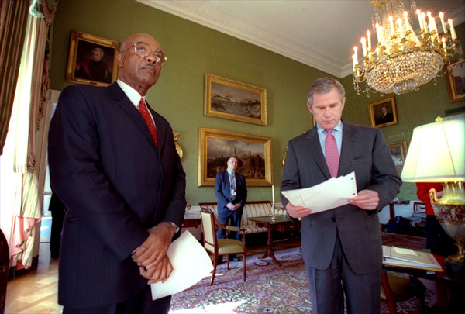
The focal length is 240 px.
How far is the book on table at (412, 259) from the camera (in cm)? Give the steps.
Endpoints: (382, 259), (441, 266)
Physical span ~ 35.1 cm
Apparent span = sqrt((441 - 382)**2 + (266 - 259)**2) = 59 px
Distance = focal length * physical span / apparent span = 240 * 35.1 / 59 = 142.8 cm
